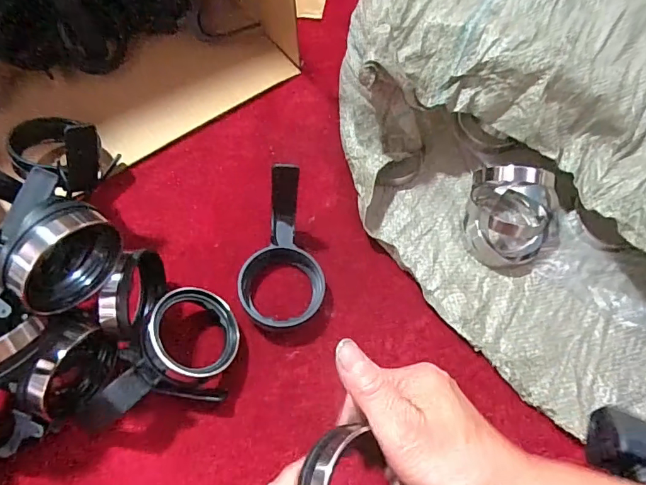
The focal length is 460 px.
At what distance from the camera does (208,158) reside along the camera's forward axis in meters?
0.46

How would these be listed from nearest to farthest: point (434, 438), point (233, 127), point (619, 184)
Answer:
point (434, 438), point (619, 184), point (233, 127)

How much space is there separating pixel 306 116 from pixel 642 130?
31.3cm

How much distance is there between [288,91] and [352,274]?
22.3cm

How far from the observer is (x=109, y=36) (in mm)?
470

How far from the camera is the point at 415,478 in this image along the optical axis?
0.705ft

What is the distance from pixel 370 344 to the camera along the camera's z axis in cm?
38.6

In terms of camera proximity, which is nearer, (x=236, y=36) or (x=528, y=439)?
(x=528, y=439)

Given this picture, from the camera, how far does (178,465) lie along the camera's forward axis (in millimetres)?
344

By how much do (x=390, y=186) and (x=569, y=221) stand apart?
0.18 metres

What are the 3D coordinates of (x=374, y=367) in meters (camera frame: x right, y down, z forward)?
(0.027, 0.067, 0.245)

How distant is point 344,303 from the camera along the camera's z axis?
39.9 cm

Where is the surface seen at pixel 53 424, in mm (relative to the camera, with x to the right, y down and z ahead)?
(-200, 135, 340)

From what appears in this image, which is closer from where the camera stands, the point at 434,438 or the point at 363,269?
the point at 434,438

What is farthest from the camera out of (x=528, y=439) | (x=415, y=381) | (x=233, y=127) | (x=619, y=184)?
(x=233, y=127)

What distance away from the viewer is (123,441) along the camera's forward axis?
34.6 cm

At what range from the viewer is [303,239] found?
1.389 ft

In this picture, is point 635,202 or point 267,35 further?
point 267,35

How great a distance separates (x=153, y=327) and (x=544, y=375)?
31.4cm

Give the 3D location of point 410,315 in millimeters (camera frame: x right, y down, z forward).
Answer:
(77, 64, 400)

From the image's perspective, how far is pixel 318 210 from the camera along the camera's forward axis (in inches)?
17.29

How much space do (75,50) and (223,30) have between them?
151 millimetres

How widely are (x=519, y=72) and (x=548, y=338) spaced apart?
22.9 centimetres
